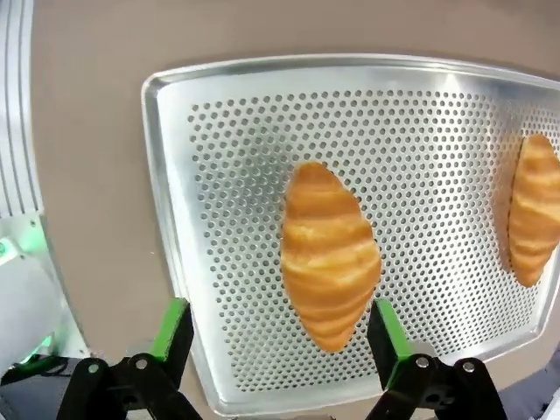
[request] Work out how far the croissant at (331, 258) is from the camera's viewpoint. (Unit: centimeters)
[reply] 19.1 cm
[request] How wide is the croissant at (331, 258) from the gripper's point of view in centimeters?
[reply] 6.6 cm
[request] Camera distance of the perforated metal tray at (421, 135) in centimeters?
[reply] 21.7 cm
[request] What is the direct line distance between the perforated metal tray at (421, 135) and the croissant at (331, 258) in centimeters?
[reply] 11.7 cm
